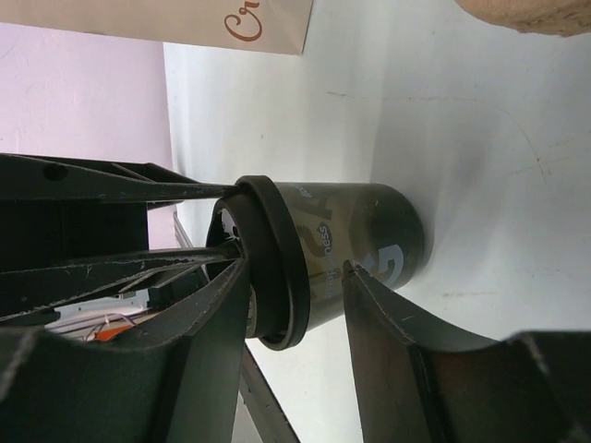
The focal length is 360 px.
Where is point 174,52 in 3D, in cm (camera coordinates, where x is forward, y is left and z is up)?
(72.5, 25.4, 34.7)

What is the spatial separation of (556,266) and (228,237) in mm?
149

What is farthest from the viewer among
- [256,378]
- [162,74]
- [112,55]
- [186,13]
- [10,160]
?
[162,74]

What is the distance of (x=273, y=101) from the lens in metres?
0.353

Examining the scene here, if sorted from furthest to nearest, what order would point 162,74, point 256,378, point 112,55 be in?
1. point 162,74
2. point 112,55
3. point 256,378

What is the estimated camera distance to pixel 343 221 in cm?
17.6

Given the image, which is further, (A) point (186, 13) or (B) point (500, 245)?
(A) point (186, 13)

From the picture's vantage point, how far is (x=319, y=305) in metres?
0.166

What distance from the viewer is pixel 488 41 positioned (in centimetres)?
15.7

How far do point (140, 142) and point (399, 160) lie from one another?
33.41 inches

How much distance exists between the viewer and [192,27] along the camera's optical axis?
9.71 inches

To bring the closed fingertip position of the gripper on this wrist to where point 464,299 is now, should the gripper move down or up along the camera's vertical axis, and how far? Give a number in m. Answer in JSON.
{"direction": "down", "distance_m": 0.023}

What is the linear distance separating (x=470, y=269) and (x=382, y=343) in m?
0.126

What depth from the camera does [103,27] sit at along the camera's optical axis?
0.225 meters

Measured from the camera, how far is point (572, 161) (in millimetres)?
136

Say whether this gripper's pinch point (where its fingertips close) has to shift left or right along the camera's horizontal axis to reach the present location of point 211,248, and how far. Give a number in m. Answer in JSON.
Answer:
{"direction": "left", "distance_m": 0.044}

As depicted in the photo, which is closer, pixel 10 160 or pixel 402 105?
pixel 10 160

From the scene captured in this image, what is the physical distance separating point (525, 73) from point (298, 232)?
0.375 ft

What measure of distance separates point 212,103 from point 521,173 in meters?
0.469

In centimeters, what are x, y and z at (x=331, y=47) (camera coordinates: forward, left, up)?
(25.9, -2.3, 12.7)

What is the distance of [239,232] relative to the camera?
6.34 inches

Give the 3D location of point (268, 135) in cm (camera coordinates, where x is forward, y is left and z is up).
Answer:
(37.5, 3.3, 9.2)

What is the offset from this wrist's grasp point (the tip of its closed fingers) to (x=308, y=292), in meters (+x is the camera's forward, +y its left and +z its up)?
(0.006, -0.005, -0.013)

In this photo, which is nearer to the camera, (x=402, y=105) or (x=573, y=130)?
(x=573, y=130)

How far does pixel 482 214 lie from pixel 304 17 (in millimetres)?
203

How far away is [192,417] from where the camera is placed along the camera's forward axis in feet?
0.235

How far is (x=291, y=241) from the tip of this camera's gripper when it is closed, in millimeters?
11
